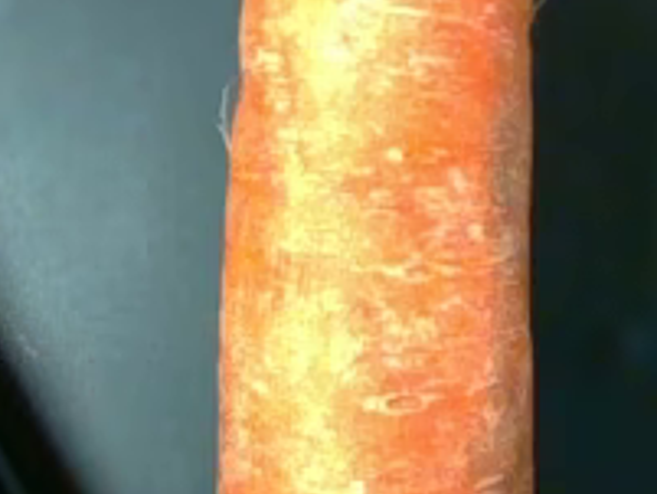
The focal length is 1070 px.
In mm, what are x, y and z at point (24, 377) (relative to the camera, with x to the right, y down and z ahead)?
(-42, 18, 148)

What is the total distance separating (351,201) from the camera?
79mm

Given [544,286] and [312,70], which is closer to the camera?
[312,70]

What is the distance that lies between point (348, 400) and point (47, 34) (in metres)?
0.09

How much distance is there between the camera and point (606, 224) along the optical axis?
147 mm

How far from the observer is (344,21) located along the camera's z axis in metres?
0.08

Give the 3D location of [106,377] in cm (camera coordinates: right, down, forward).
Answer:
(-3.1, 1.8, 14.8)

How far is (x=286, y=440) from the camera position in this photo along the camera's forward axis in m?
0.08

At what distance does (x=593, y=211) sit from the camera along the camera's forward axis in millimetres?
147

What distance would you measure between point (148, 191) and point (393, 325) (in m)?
0.08

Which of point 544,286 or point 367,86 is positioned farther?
point 544,286

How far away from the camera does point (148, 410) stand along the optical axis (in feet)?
0.49

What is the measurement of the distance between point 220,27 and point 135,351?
0.05 m

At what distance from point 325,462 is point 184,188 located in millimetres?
76

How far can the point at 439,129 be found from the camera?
0.265 ft

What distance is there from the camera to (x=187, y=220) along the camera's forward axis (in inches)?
5.79

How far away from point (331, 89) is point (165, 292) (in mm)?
72

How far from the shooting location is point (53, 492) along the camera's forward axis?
0.489 feet

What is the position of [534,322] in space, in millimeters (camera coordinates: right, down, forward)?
(29, 11, 148)

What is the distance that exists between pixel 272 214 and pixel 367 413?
0.02 metres
